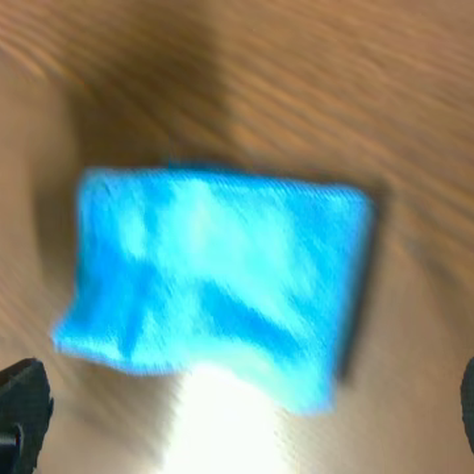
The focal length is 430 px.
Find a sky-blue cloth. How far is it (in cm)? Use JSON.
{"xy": [221, 256], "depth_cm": 22.8}
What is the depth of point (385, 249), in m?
0.239
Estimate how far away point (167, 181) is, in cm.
23.7
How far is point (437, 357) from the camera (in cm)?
22.2
